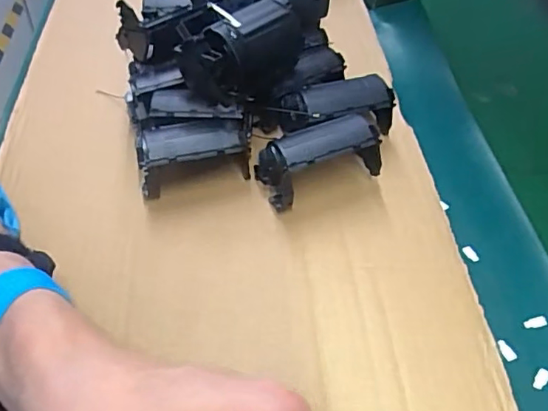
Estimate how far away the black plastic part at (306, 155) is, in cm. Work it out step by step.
Edges: (256, 179), (379, 131)
True size ≈ 8.3 cm
Apparent size = sqrt((379 - 256)^2 + (179 - 131)^2) = 132 px
Focal length ≈ 530 px
Depth = focal length * true size / apparent size = 530 * 8.3 / 132 = 33.3 cm
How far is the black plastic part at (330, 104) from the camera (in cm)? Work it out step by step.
Edges: (280, 100), (395, 104)
True size ≈ 7.9 cm
Apparent size = sqrt((395 - 280)^2 + (104 - 100)^2) = 115 px
Depth = focal length * true size / apparent size = 530 * 7.9 / 115 = 36.4 cm
